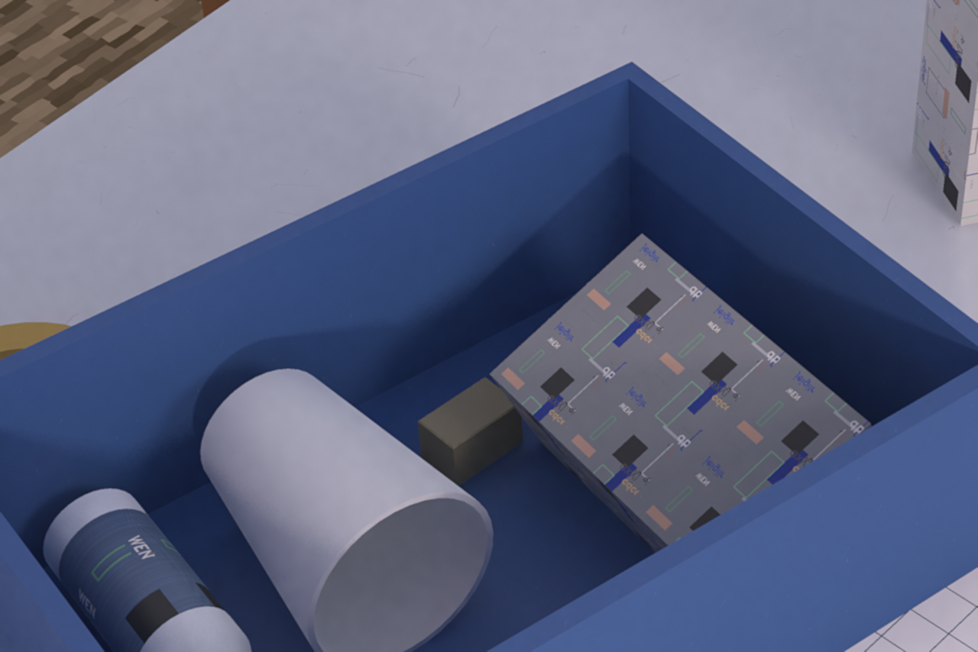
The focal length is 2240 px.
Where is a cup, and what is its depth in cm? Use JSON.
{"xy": [328, 497], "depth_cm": 91.0}
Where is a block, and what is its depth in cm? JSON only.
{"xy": [470, 431], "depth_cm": 101.6}
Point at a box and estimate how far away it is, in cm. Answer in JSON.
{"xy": [668, 398], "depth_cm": 95.4}
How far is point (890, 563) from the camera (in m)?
0.93
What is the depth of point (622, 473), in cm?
94.3
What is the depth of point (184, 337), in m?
0.98
